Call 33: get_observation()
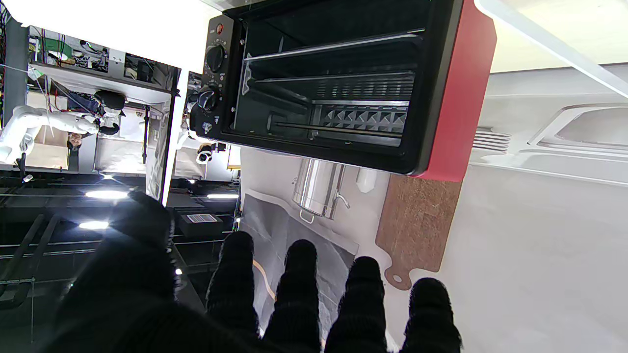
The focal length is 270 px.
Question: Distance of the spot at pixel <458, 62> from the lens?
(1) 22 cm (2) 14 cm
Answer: 1

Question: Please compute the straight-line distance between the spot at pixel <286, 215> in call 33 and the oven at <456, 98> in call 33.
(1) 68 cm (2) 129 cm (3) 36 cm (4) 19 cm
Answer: 1

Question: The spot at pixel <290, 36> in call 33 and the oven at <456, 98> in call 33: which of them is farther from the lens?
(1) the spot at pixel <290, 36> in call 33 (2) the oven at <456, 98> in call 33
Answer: 1

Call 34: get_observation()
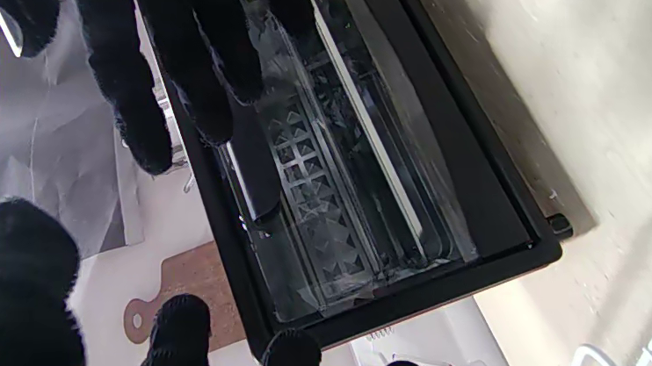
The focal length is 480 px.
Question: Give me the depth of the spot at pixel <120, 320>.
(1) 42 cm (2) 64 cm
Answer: 2

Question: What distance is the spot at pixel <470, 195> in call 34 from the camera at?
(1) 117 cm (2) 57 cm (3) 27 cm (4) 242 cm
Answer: 3

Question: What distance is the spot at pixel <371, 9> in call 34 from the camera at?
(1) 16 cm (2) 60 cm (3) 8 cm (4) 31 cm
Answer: 4

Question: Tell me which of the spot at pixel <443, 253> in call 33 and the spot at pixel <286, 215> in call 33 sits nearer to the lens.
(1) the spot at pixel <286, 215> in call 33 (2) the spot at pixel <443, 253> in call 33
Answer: 2

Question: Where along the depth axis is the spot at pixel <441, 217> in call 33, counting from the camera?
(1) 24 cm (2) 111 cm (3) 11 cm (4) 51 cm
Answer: 4

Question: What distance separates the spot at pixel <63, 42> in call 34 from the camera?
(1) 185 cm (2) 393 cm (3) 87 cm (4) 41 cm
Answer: 3

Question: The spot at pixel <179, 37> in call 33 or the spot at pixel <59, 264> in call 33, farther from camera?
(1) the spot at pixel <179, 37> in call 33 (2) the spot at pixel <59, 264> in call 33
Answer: 2

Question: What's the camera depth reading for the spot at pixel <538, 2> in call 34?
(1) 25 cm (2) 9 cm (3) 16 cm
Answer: 1

